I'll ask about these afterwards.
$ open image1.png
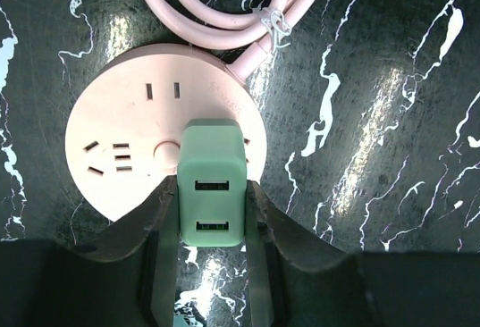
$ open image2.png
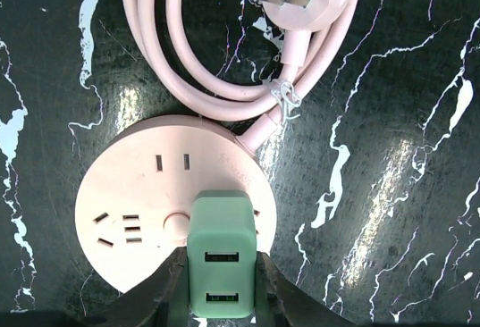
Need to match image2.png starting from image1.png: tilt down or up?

up

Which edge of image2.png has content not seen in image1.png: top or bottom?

top

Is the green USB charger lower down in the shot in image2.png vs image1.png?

yes

